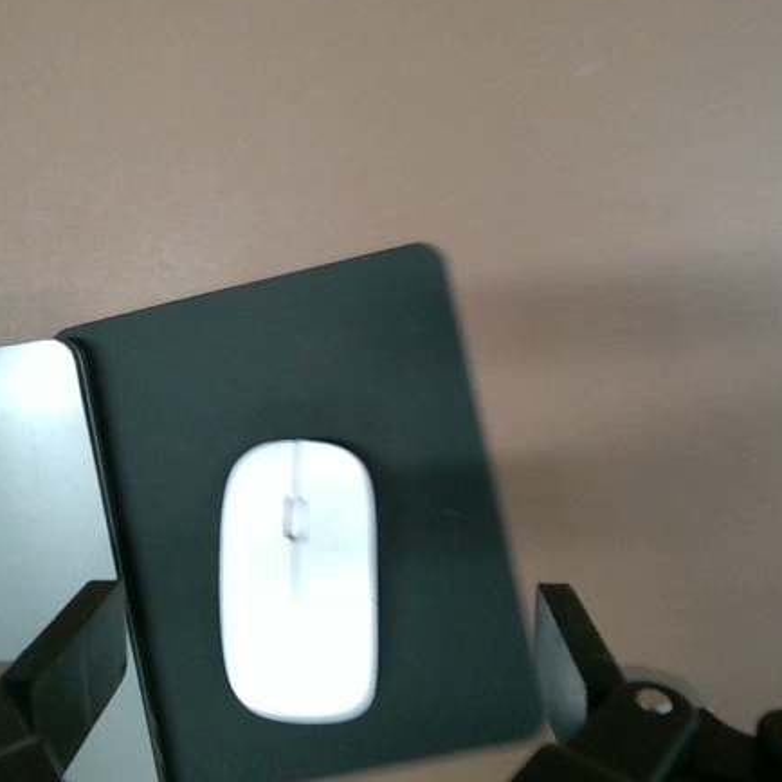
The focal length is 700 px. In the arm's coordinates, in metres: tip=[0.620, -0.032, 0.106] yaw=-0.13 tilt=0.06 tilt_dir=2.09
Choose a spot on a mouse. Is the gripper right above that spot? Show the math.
Mouse: at (298, 516)
Spot straight below the gripper: (357, 509)
Offset right in the image: about -0.022 m
Offset up in the image: about -0.002 m
Image right, in the arm's axes = (cos(yaw), sin(yaw)) = (cos(-0.13), sin(-0.13)) = (0.992, -0.130)
Image up, in the arm's axes = (-sin(yaw), cos(yaw)) = (0.130, 0.992)
Move = offset right * image right + offset up * image up = -0.022 * (0.992, -0.130) + (-0.002) * (0.130, 0.992) = (-0.022, 0.001) m
New position = tip + move = (0.620, -0.032) + (-0.022, 0.001) = (0.598, -0.031) m
Length of the move = sqrt((-0.022)^2 + 0.001^2) = 0.022 m
Lined up (within 0.02 m)? 0.022 >= 0.02, so no
